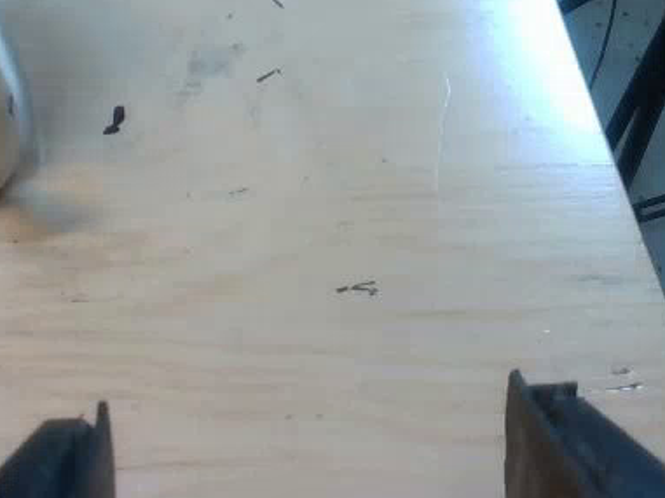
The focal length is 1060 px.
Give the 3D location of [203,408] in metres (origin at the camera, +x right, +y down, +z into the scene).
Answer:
(-0.036, 0.045, 0.298)

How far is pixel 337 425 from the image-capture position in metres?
0.30

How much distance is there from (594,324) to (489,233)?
0.139ft

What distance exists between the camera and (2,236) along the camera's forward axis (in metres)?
0.33

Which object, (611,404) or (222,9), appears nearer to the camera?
(611,404)

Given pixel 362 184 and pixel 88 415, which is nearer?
pixel 88 415

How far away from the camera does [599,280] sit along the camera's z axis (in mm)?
325

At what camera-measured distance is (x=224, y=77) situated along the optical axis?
0.37 metres

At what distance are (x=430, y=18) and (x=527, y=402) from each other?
286 millimetres

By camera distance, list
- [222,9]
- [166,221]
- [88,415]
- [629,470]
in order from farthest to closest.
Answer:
[222,9] > [166,221] > [88,415] > [629,470]

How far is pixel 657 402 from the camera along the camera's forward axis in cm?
30.2

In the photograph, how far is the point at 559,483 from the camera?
0.11 meters

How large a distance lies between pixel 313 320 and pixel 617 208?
0.10m

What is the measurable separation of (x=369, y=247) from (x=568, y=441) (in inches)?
8.77

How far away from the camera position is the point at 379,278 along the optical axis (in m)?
0.32

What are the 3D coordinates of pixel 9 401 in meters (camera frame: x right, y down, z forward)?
(-0.091, 0.043, 0.297)

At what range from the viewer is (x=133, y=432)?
29.3 cm

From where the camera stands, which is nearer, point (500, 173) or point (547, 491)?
point (547, 491)

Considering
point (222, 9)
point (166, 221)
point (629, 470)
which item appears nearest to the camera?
point (629, 470)

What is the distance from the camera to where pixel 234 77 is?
37.0 cm

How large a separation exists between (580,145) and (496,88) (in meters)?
0.04

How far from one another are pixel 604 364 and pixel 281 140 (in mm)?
126

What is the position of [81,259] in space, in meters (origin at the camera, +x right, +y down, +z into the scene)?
(-0.077, 0.003, 0.325)
